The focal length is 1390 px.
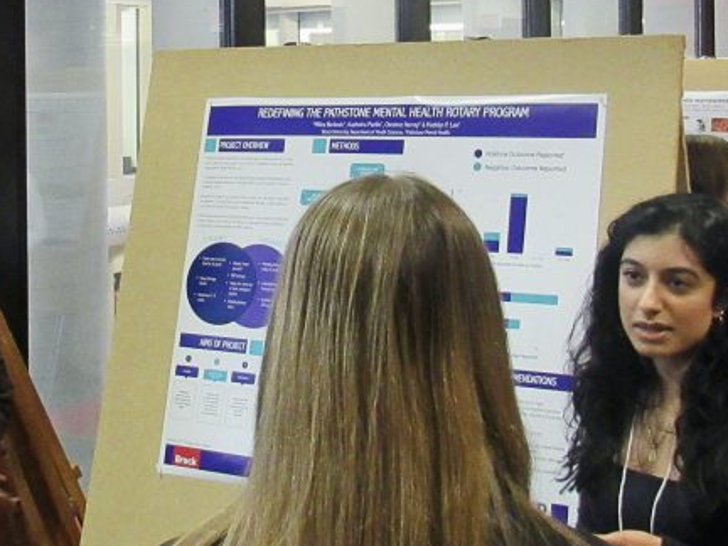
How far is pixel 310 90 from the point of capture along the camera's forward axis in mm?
2165

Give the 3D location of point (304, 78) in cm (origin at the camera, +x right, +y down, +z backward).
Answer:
(-9, -31, -218)

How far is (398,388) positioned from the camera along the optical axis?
1.06 metres

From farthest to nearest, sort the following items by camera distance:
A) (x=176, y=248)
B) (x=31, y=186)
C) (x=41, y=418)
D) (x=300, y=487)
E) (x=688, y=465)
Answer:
(x=31, y=186) → (x=41, y=418) → (x=176, y=248) → (x=688, y=465) → (x=300, y=487)

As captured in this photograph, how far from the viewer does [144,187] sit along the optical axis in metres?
2.30

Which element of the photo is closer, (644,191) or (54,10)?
(644,191)

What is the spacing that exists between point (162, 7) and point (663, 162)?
10.6 feet

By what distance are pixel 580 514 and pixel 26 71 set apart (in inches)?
107

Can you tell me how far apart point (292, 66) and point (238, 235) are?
0.28 m

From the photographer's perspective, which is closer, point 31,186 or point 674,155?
point 674,155

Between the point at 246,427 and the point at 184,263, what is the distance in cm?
29

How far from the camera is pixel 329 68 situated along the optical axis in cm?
216

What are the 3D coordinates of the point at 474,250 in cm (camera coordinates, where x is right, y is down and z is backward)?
(9, -2, -112)

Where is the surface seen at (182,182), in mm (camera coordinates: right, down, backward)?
(-295, -148, -2263)

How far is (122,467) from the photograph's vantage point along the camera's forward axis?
223cm

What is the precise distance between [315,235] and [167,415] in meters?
1.14

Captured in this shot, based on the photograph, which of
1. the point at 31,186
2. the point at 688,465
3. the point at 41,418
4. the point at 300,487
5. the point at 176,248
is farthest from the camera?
the point at 31,186

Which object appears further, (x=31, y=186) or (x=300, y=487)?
(x=31, y=186)

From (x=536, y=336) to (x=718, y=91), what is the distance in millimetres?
2773

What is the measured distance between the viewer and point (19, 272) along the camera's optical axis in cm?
408

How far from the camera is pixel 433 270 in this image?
1.08 m

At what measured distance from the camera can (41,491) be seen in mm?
3439

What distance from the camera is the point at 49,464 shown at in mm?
3385
